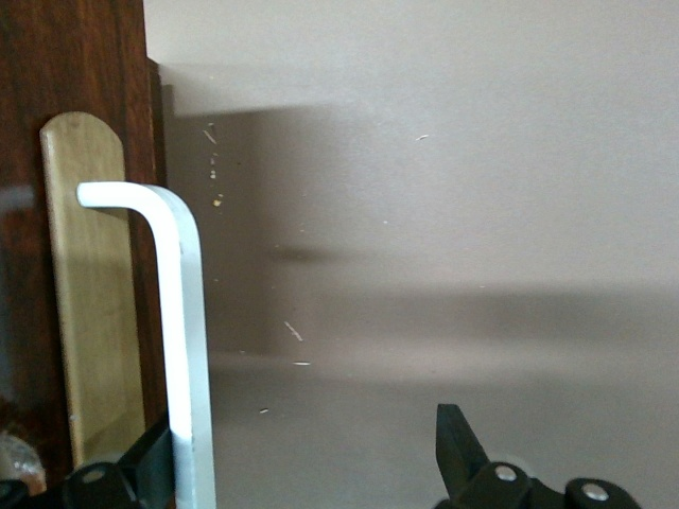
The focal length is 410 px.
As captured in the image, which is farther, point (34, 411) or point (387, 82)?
point (387, 82)

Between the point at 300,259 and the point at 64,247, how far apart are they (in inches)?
6.13

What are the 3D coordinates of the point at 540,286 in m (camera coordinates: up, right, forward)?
(-0.016, 0.117, 0.243)

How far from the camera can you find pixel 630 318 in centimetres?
23.5

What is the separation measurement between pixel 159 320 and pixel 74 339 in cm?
3.5

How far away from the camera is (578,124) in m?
0.23

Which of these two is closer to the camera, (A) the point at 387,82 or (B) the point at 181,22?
(A) the point at 387,82

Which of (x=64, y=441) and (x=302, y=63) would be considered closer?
(x=64, y=441)

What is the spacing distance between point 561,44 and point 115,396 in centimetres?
27.4

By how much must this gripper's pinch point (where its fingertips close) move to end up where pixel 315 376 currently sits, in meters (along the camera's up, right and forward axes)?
(-0.018, -0.008, 0.115)

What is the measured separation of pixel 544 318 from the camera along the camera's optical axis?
0.24 metres

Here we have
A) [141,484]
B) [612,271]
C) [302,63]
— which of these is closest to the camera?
[141,484]

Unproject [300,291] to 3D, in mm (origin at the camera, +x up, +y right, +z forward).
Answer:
(-21, -28, 274)

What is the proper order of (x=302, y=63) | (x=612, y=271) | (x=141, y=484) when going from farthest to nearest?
1. (x=302, y=63)
2. (x=612, y=271)
3. (x=141, y=484)

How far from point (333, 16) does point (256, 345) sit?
218 millimetres

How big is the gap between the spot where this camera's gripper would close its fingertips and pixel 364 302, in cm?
11.0

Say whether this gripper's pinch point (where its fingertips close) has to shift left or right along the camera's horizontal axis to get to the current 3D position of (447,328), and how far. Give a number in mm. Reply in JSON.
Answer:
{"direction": "right", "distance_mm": 76}

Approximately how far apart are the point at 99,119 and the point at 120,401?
0.322ft

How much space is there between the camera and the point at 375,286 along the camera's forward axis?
10.36 inches

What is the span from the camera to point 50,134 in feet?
0.41

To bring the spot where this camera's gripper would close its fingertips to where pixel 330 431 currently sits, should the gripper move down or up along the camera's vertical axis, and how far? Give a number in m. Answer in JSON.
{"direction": "down", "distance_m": 0.056}

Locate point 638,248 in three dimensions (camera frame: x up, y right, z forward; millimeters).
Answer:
(6, 167, 230)

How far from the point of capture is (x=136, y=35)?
0.16 meters

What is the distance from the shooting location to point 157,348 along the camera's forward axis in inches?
6.37

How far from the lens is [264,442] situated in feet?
0.96

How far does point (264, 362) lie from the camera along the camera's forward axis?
0.936ft

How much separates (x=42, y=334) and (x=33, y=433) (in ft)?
0.10
